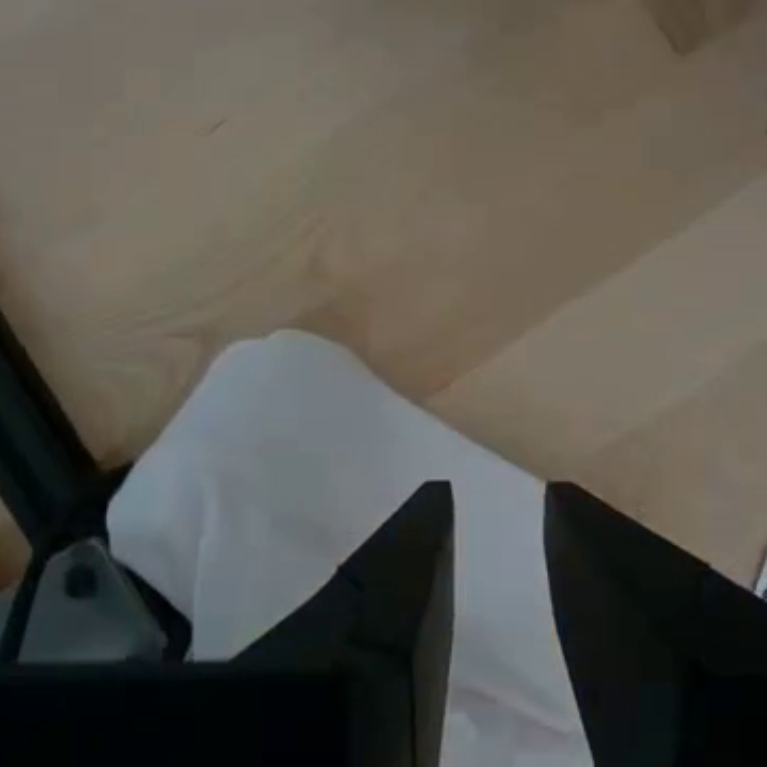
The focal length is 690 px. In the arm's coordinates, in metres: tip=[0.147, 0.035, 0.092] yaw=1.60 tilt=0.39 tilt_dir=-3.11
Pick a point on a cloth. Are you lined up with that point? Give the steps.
Cloth: pixel (292, 454)
Going straight down, the gripper lands at: (476, 469)
Error right in the picture ≈ -0.049 m
Error up in the picture ≈ 0.005 m
Picture right, in the arm's axes = (cos(yaw), sin(yaw)) = (cos(1.60), sin(1.60)) = (-0.029, 1.000)
Picture up, in the arm's axes = (-sin(yaw), cos(yaw)) = (-1.000, -0.029)
Move = error right * picture right + error up * picture up = -0.049 * (-0.029, 1.000) + 0.005 * (-1.000, -0.029) = (-0.004, -0.049) m
New position = tip + move = (0.147, 0.035) + (-0.004, -0.049) = (0.143, -0.014) m
Length of the move = sqrt((-0.004)^2 + (-0.049)^2) = 0.049 m
Lined up (within 0.02 m)? 0.049 >= 0.02, so no
